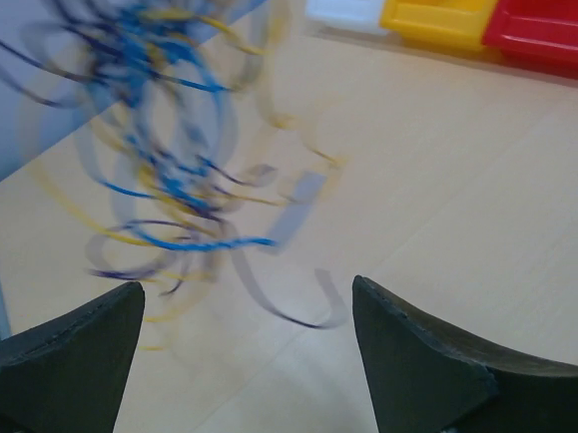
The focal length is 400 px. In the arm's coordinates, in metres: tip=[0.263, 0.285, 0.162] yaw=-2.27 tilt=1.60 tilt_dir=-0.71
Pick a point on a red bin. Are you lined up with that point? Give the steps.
Red bin: at (532, 27)
Spot straight below the gripper: (321, 409)
Offset right in the picture ≈ 0.229 m
Offset up in the picture ≈ 0.279 m
Picture right, in the arm's axes = (cos(yaw), sin(yaw)) = (cos(-2.27), sin(-2.27)) = (-0.644, -0.765)
Picture up, in the arm's axes = (-sin(yaw), cos(yaw)) = (0.765, -0.644)
Move = offset right × picture right + offset up × picture up = 0.229 × (-0.644, -0.765) + 0.279 × (0.765, -0.644) = (0.066, -0.355) m
Goal = tip + move = (0.263, 0.285) + (0.066, -0.355) = (0.329, -0.070) m
Length of the move = √(0.066² + (-0.355)²) = 0.361 m
Lined up (within 0.02 m)? 0.361 ≥ 0.02, so no
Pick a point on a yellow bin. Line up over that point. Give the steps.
Yellow bin: at (452, 20)
Spot straight below the gripper: (321, 409)
Offset right in the picture ≈ 0.181 m
Offset up in the picture ≈ 0.335 m
Picture right, in the arm's axes = (cos(yaw), sin(yaw)) = (cos(-2.27), sin(-2.27)) = (-0.644, -0.765)
Picture up, in the arm's axes = (-sin(yaw), cos(yaw)) = (0.765, -0.644)
Move = offset right × picture right + offset up × picture up = 0.181 × (-0.644, -0.765) + 0.335 × (0.765, -0.644) = (0.140, -0.354) m
Goal = tip + move = (0.263, 0.285) + (0.140, -0.354) = (0.403, -0.069) m
Length of the move = √(0.140² + (-0.354)²) = 0.381 m
Already lined up (within 0.02 m)? 0.381 ≥ 0.02, so no
